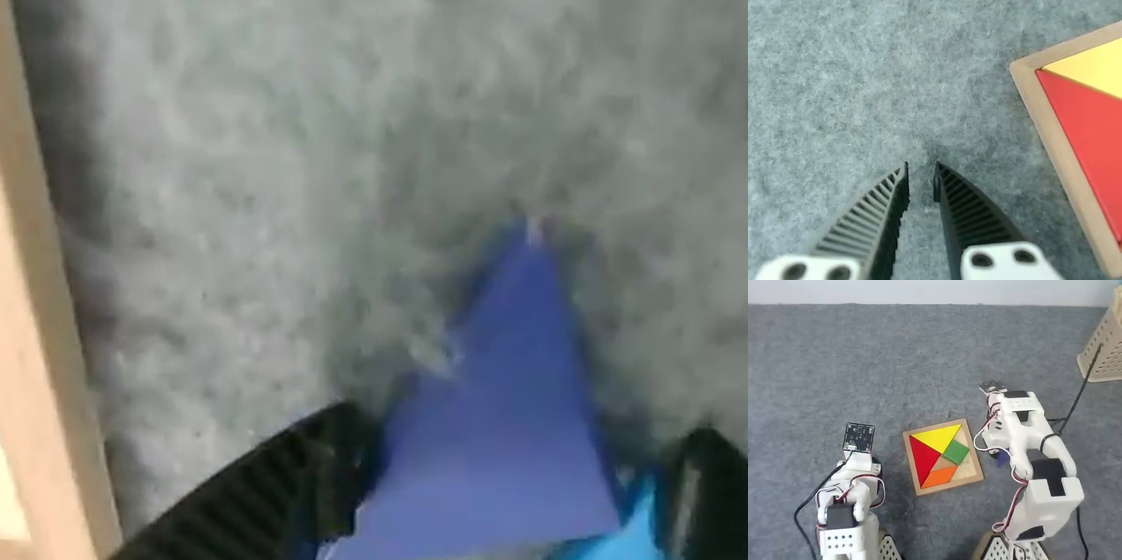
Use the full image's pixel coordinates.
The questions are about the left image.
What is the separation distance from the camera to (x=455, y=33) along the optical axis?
0.272ft

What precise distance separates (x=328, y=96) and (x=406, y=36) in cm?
1.0

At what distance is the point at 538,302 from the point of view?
0.100 metres

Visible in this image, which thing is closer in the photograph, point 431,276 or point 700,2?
point 700,2

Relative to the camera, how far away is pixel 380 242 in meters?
0.098

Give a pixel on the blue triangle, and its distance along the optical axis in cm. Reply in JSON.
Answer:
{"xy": [499, 413], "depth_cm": 11.2}

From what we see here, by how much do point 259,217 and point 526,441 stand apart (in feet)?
0.154

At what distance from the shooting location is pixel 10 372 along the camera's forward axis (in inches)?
4.08

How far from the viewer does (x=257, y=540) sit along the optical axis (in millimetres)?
98

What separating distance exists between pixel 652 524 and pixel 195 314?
0.067m

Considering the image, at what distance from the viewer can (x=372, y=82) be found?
87 millimetres

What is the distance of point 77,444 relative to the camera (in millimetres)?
114

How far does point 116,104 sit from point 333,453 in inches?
1.94

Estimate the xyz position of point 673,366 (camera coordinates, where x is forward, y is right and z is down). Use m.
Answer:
(0.104, 0.037, 0.011)

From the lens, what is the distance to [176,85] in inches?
3.52

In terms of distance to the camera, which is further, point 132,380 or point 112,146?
point 132,380

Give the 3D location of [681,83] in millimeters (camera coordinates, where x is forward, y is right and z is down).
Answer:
(84, 30, -19)
